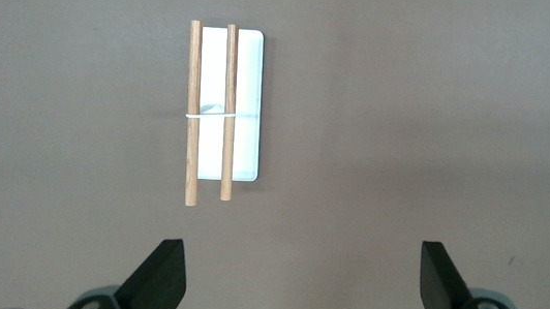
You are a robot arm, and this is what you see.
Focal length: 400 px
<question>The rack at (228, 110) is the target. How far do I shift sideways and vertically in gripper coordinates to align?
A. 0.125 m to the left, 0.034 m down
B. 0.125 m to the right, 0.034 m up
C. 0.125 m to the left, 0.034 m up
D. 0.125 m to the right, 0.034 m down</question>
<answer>C.</answer>
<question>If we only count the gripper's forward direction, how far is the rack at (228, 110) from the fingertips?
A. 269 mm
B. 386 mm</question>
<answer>B.</answer>
